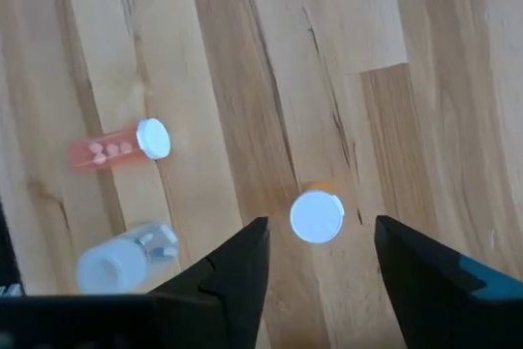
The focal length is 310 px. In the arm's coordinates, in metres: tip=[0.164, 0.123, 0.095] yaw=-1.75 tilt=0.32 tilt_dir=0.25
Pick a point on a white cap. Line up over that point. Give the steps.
White cap: at (316, 213)
Going straight down, the gripper lands at: (331, 206)
Gap right in the image ≈ -0.008 m
Gap up in the image ≈ -0.003 m
Image right, in the arm's axes = (cos(yaw), sin(yaw)) = (cos(-1.75), sin(-1.75)) = (-0.178, -0.984)
Image up, in the arm's axes = (-sin(yaw), cos(yaw)) = (0.984, -0.178)
Move = gap right × image right + gap up × image up = -0.008 × (-0.178, -0.984) + (-0.003) × (0.984, -0.178) = (-0.002, 0.008) m
New position = tip + move = (0.164, 0.123) + (-0.002, 0.008) = (0.162, 0.131) m
Length of the move = √((-0.002)² + 0.008²) = 0.008 m
Lined up before the move (within 0.02 m)? 0.008 < 0.02, so yes
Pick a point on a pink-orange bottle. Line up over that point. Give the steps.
Pink-orange bottle: at (141, 142)
Going straight down, the gripper lands at: (331, 206)
Gap right in the image ≈ -0.121 m
Gap up in the image ≈ 0.034 m
Image right, in the arm's axes = (cos(yaw), sin(yaw)) = (cos(-1.75), sin(-1.75)) = (-0.178, -0.984)
Image up, in the arm's axes = (-sin(yaw), cos(yaw)) = (0.984, -0.178)
Move = gap right × image right + gap up × image up = -0.121 × (-0.178, -0.984) + 0.034 × (0.984, -0.178) = (0.055, 0.113) m
New position = tip + move = (0.164, 0.123) + (0.055, 0.113) = (0.219, 0.236) m
Length of the move = √(0.055² + 0.113²) = 0.126 m
Lined up before the move (within 0.02 m)? 0.126 ≥ 0.02, so no
